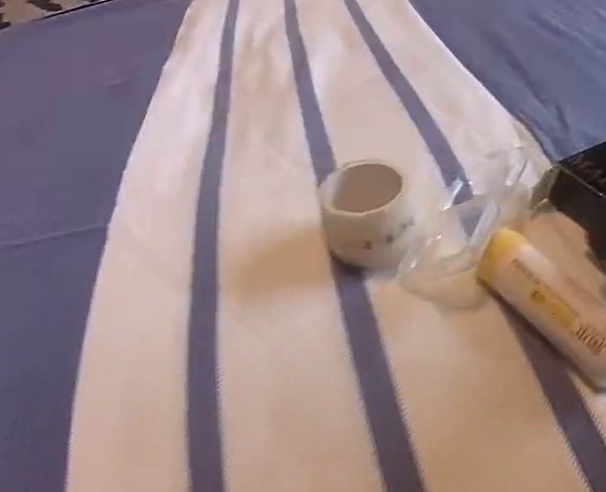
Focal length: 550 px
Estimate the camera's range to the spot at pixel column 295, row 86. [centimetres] That's 32.4 centimetres.
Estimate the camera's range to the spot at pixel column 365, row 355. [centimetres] That's 16.5 centimetres.
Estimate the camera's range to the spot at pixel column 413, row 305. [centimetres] That's 17.8 centimetres.
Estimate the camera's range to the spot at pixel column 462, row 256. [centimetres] That's 19.2 centimetres.
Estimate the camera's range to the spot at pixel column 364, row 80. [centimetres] That's 31.7 centimetres.
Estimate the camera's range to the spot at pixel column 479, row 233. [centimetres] That's 20.0 centimetres.
